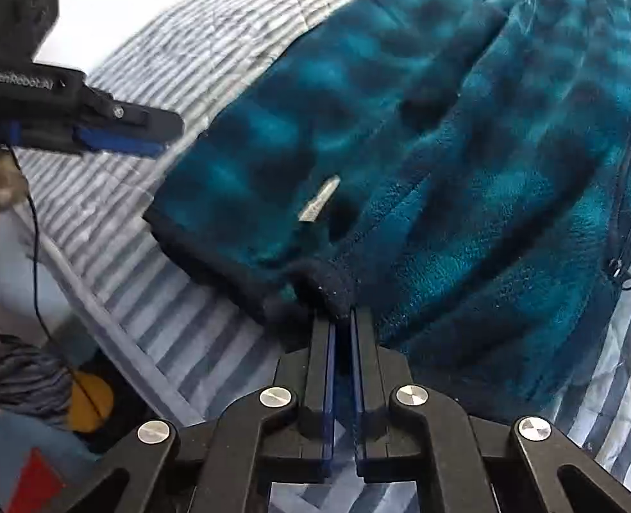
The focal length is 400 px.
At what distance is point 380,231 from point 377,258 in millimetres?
11

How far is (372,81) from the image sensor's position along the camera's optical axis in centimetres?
24.1

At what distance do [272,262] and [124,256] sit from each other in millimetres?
121

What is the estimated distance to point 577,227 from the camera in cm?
15.0

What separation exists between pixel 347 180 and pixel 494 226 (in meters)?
0.074

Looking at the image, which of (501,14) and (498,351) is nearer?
(498,351)

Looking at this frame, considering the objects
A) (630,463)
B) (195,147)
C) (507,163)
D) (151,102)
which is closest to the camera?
(630,463)

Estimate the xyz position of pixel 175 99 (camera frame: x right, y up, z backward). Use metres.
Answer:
(-0.128, 0.138, -0.321)

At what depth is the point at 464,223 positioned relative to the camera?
169 mm

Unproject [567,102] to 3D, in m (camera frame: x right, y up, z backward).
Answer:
(0.149, 0.088, -0.188)

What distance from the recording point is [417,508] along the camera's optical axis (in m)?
0.135

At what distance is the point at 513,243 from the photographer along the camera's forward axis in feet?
0.527

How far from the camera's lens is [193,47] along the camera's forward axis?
369 millimetres

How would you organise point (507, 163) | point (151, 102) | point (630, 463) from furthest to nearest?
point (151, 102) → point (507, 163) → point (630, 463)

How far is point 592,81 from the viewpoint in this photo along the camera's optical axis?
0.635 feet

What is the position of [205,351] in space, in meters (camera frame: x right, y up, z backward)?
(-0.055, -0.048, -0.191)

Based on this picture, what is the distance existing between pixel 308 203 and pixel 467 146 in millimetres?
87

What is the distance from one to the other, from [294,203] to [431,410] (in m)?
0.144

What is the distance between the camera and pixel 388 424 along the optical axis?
77 millimetres

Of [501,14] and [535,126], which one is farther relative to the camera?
[501,14]

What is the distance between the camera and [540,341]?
0.137 m

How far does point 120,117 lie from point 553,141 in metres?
0.227

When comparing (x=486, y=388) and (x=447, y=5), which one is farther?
(x=447, y=5)
